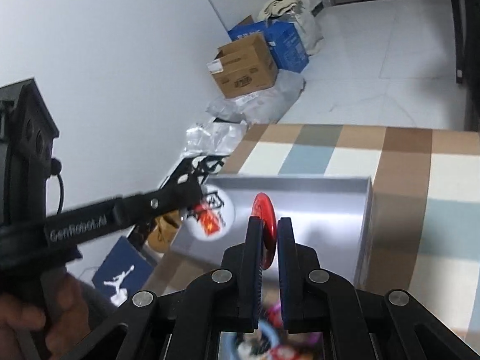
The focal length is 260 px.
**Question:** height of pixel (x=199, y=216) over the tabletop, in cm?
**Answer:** Its height is 11.1 centimetres.

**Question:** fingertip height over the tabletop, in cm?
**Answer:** The drop is 12.4 centimetres.

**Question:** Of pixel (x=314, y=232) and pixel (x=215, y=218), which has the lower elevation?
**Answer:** Pixel (x=314, y=232) is lower.

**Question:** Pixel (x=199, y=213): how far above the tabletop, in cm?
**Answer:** It's 11.1 centimetres up.

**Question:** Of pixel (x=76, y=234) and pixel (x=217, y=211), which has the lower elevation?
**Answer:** Pixel (x=217, y=211) is lower.

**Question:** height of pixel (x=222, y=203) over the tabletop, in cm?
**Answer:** Its height is 10.3 centimetres.

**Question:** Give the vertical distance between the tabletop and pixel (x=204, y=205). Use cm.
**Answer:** Its height is 11.1 centimetres.

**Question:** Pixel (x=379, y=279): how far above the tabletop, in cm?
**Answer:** Its height is 0.0 centimetres.

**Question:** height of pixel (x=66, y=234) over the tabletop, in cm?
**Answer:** It's 18.9 centimetres up.

